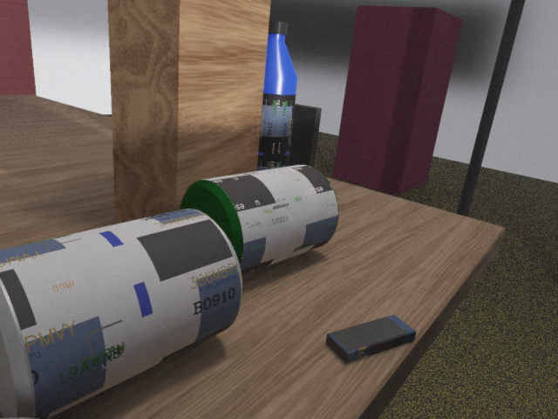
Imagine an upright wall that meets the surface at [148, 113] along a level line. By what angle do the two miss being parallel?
0°.
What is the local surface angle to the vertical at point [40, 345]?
26°.
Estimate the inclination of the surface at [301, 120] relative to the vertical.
0°.
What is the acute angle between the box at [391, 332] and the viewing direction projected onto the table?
58°.
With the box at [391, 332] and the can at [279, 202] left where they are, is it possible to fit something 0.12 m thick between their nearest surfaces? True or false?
False.
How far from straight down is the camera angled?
70°.
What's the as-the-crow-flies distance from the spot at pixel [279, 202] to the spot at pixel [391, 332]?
0.11 m.
